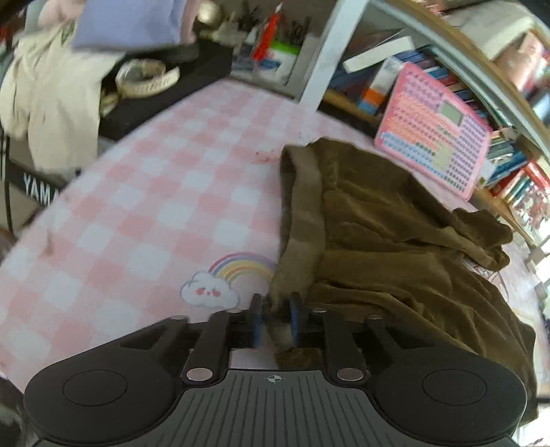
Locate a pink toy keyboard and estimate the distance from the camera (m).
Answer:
[437, 131], 0.453 m

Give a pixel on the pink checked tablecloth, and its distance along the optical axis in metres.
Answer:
(144,206), 0.206 metres

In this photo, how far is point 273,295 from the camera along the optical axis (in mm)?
178

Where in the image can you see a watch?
[148, 79]

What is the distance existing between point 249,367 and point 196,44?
484 millimetres

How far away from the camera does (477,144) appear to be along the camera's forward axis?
0.461 m

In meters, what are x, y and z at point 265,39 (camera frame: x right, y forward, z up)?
(-0.021, 0.416, 0.411)

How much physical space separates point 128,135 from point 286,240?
0.799 feet

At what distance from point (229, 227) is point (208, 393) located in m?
0.179

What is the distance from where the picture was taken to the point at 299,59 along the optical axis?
0.479 metres

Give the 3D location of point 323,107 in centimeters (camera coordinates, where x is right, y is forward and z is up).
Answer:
(10.9, 52.6, 29.5)

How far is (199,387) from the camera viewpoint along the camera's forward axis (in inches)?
2.18

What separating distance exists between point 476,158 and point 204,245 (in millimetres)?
655

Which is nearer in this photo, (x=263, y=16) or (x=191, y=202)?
(x=191, y=202)

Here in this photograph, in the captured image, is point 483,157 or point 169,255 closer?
point 169,255

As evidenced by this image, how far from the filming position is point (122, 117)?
0.868 ft

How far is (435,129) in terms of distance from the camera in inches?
17.81

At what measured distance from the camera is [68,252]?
154 mm

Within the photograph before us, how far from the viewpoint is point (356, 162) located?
31.3cm

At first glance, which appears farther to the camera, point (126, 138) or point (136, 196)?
point (126, 138)
